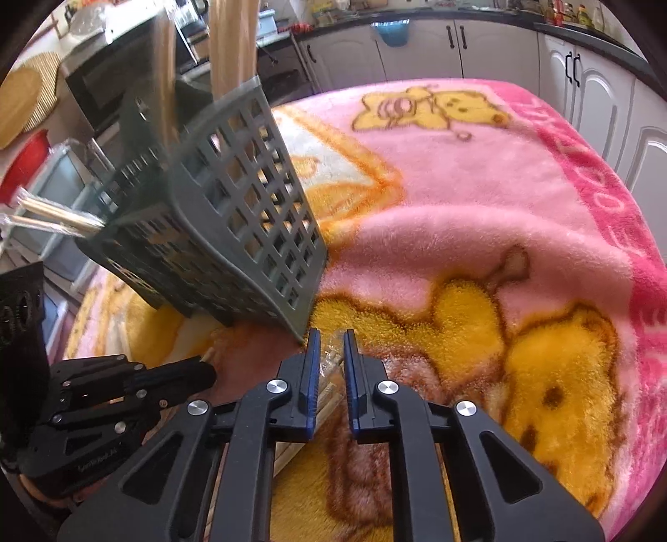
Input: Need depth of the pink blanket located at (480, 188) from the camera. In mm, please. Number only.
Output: 168
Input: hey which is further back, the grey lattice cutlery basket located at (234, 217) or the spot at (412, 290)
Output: spot at (412, 290)
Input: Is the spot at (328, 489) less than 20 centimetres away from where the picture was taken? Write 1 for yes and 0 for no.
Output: 1
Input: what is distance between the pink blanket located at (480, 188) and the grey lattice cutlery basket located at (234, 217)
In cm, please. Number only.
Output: 18
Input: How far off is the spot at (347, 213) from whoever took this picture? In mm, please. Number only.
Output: 193
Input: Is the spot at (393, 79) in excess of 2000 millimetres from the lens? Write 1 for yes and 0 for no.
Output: 0
